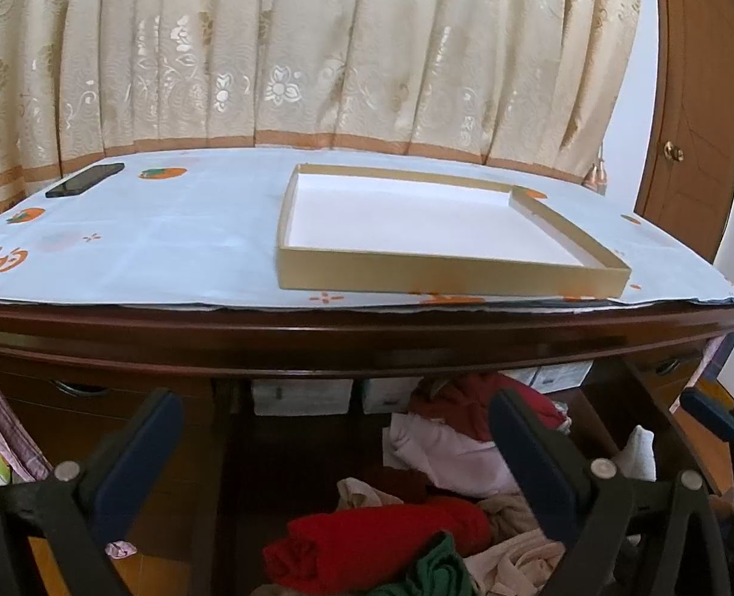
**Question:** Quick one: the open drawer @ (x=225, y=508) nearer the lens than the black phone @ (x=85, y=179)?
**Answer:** Yes.

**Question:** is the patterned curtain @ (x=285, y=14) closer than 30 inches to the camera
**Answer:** Yes.

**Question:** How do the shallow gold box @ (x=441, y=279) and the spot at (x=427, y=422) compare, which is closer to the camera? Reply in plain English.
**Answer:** The shallow gold box @ (x=441, y=279) is in front.

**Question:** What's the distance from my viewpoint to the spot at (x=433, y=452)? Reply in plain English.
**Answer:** It's 11.5 inches away.

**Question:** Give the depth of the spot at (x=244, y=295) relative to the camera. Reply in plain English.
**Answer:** Approximately 8.7 inches.

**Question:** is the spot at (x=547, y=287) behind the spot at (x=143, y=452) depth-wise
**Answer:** Yes.

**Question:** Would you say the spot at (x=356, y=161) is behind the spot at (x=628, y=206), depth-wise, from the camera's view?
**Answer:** No.

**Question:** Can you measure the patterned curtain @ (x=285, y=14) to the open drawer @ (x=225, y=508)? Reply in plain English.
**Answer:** I'd say 29.2 inches.

